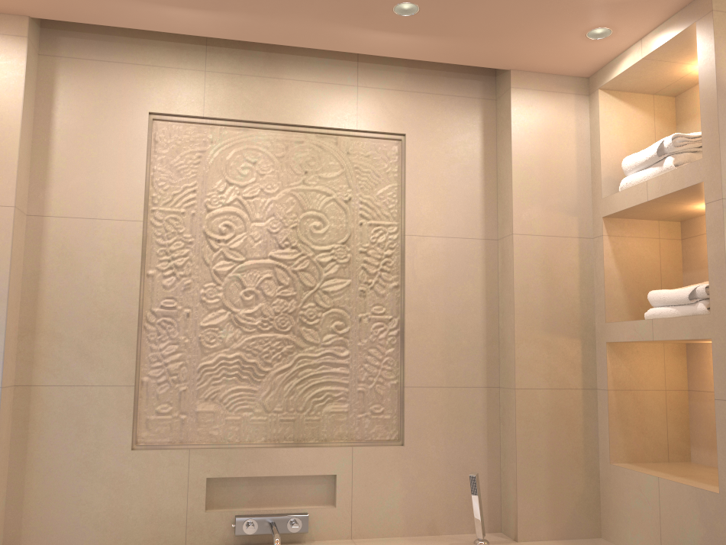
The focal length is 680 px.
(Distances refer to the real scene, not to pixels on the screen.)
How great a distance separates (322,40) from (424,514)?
1949 millimetres

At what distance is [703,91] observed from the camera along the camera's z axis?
228cm

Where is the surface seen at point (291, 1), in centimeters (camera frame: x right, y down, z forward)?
(-25, -95, 239)

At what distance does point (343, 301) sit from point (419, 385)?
0.47m

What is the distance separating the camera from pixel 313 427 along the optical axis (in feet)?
8.97

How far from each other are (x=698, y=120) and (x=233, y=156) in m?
1.95

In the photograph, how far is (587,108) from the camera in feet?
9.80

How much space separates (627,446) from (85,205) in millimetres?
2362

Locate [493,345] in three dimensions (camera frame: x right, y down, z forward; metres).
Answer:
(0.56, 0.31, 2.92)

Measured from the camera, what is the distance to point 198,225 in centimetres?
273

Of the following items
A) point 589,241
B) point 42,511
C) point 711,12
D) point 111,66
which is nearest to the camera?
point 711,12

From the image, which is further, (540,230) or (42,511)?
(540,230)

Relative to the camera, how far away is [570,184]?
2.92 meters

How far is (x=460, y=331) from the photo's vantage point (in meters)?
2.89

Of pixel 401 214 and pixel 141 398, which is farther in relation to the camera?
pixel 401 214

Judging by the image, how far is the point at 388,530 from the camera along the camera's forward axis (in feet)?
8.94

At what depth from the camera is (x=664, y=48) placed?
2.54 m

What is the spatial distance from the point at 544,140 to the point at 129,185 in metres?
1.74

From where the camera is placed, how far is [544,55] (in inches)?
110

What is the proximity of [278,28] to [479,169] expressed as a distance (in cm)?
105

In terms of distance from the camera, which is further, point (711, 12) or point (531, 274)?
point (531, 274)

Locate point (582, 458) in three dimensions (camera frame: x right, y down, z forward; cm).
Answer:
(90, 76, 278)

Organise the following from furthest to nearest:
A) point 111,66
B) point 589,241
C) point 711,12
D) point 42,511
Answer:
point 589,241 → point 111,66 → point 42,511 → point 711,12
